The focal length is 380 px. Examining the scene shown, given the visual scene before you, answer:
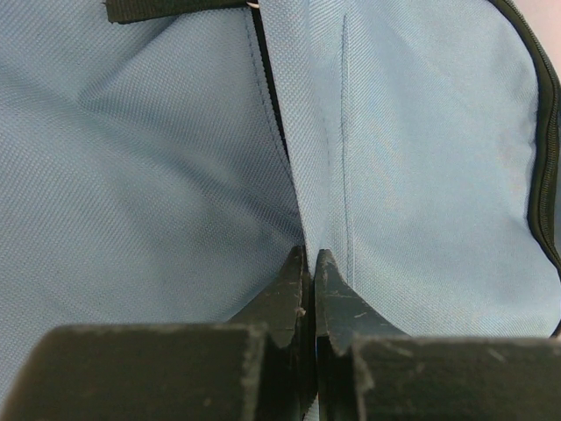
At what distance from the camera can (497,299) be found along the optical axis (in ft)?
0.673

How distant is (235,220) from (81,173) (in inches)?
2.12

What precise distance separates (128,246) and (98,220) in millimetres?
13

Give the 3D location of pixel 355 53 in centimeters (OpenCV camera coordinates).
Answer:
(3.3, -6.9, 16.3)

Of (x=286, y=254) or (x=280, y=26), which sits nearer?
(x=280, y=26)

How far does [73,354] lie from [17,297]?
11.6 centimetres

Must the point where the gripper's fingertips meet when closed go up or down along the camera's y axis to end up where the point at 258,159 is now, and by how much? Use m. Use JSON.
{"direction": "up", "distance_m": 0.039}

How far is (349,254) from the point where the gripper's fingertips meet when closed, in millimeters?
24

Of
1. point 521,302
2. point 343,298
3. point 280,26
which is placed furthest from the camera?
point 521,302

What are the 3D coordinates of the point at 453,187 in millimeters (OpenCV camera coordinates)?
(95, -13, 201)

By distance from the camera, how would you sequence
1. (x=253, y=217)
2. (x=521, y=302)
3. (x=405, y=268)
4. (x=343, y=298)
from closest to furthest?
(x=343, y=298) < (x=253, y=217) < (x=405, y=268) < (x=521, y=302)

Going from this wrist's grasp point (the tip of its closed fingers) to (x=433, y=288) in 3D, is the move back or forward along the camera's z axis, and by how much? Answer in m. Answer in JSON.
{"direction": "forward", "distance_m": 0.037}

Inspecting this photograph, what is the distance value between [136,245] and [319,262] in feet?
0.212

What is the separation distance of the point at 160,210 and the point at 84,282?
34 millimetres

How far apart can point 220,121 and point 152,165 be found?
0.029 meters

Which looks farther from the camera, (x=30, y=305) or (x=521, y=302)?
(x=521, y=302)

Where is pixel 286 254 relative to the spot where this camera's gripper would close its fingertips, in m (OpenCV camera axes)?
(-0.010, -0.002, 0.001)

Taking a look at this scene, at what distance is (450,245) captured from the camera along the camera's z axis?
19.5 cm

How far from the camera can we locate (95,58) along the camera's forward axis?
132mm

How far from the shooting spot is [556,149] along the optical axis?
0.235 meters

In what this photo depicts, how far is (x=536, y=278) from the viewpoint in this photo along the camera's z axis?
223 millimetres

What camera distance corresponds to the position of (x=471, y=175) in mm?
209

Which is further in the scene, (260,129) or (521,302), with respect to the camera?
(521,302)

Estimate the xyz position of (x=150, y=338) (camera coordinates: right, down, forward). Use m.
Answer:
(-0.013, 0.013, 0.038)

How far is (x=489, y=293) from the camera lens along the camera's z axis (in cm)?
20.3

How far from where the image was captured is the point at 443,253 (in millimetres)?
192

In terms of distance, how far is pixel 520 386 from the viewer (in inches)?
1.15
